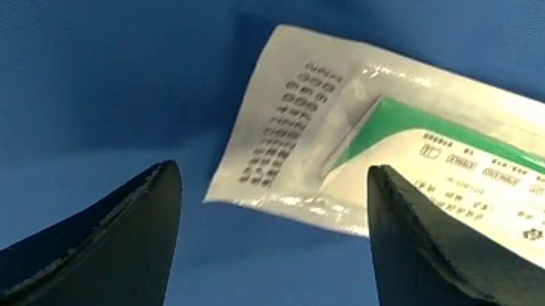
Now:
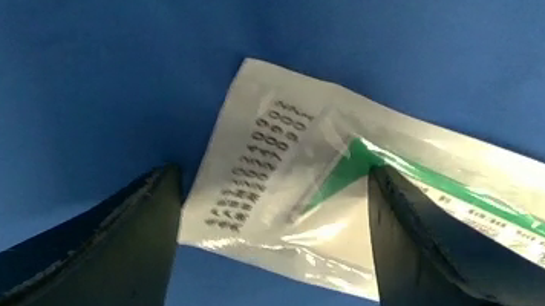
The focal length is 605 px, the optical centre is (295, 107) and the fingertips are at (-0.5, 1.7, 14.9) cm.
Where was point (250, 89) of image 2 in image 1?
[281, 54]
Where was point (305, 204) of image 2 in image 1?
[334, 160]
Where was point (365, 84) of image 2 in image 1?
[398, 40]
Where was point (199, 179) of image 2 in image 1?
[233, 140]
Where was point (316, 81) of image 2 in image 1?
[347, 43]
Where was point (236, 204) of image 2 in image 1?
[267, 162]
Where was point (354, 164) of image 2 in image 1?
[382, 122]
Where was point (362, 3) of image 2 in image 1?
out of view
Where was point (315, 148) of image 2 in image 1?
[344, 107]
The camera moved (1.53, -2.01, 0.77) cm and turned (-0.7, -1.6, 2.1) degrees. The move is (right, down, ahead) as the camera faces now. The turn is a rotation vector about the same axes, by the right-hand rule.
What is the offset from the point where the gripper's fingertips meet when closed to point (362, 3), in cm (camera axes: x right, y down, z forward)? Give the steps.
In image 1: out of view, so can't triangulate
Estimated depth ≈ 13.3 cm
Right of the camera = (x - centre x) * depth / focal length = (362 - 295) * 13.3 / 605 = 1.5 cm
Down from the camera = (y - centre y) * depth / focal length = (3 - 107) * 13.3 / 605 = -2.3 cm
From the fingertips = (right, down, depth) - fingertips = (1.5, -2.3, 13.3) - (-0.5, 1.7, 14.9) = (2.0, -4.0, -1.6) cm
Between the fingers? no
